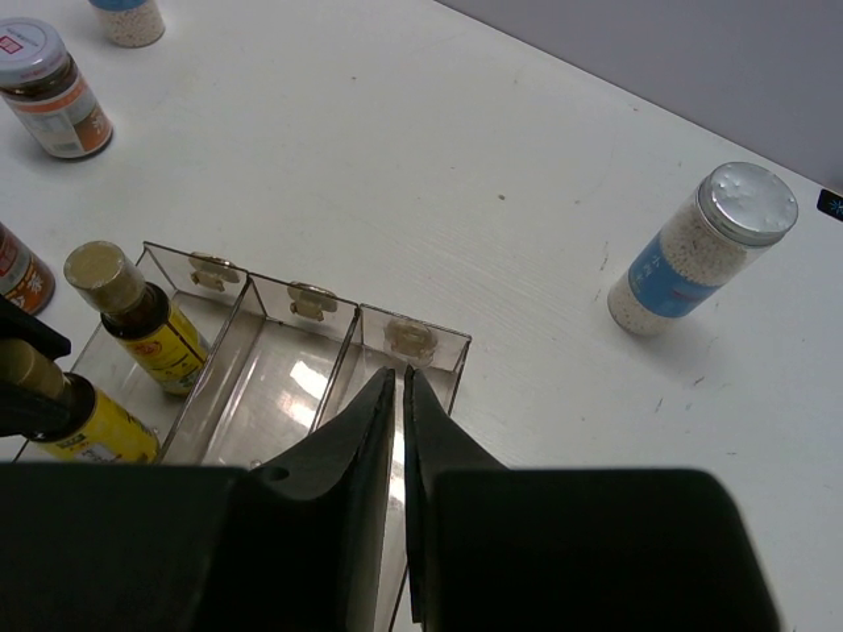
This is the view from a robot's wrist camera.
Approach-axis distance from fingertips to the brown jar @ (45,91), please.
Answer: 12.2 in
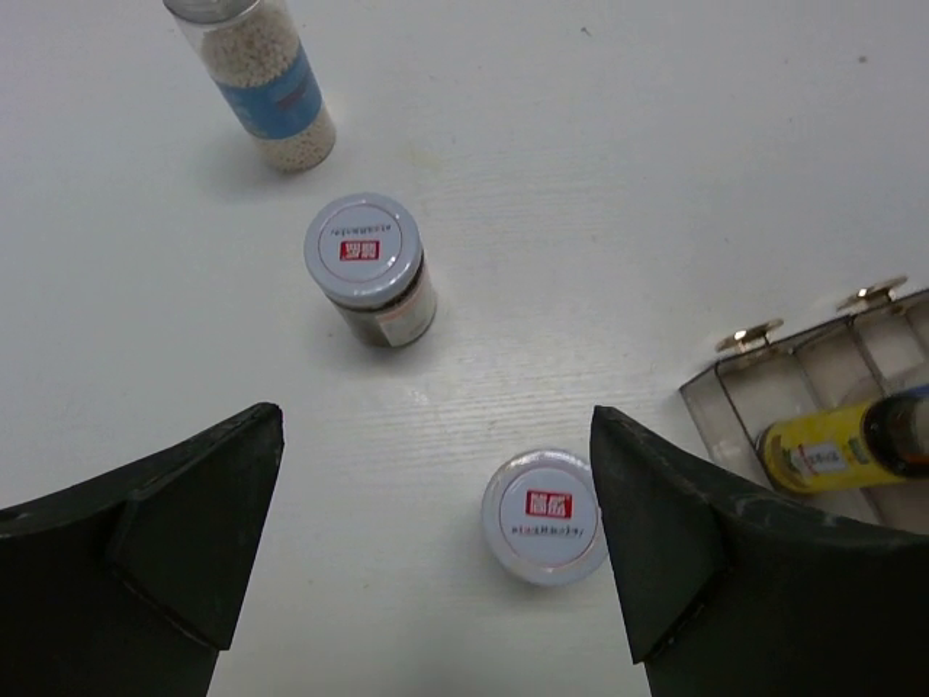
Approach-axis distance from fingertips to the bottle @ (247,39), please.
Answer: 9.5 in
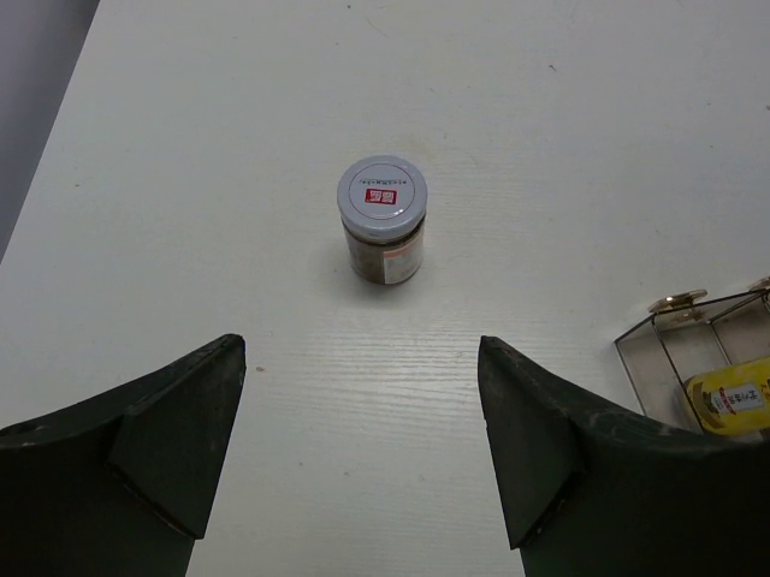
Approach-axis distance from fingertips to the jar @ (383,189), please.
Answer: 6.8 in
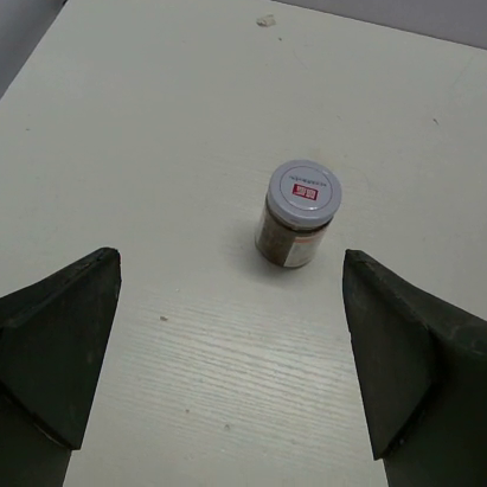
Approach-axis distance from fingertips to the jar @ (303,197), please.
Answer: 6.6 in
